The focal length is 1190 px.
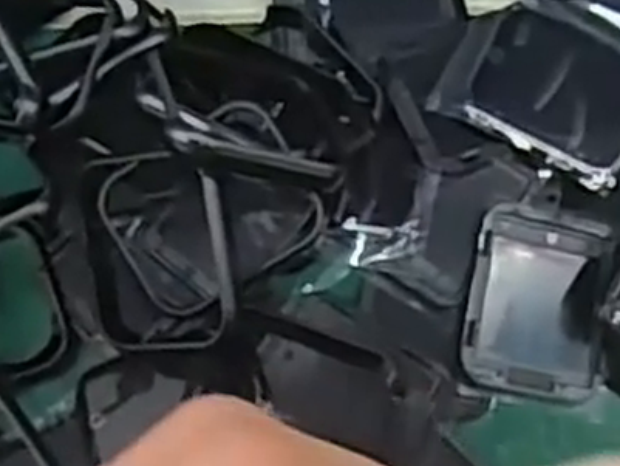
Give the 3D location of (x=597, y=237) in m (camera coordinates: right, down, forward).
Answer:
(0.065, 0.001, 0.269)

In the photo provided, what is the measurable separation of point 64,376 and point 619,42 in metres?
0.146

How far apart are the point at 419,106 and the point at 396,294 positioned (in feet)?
0.140

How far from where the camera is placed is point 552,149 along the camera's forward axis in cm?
26.3

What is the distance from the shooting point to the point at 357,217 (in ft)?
0.861

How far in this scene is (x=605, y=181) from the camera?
0.264 m

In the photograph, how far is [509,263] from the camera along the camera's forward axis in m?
0.263

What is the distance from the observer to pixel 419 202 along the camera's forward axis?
262 mm

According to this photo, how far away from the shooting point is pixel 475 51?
0.878ft

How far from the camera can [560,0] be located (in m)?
0.271

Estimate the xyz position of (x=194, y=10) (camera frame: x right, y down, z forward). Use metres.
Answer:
(-0.027, -0.053, 0.280)

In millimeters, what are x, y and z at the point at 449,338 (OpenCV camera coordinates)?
(31, 23, 262)

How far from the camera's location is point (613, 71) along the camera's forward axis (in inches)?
10.56

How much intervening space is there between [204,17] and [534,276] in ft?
0.320

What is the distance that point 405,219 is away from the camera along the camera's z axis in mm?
263
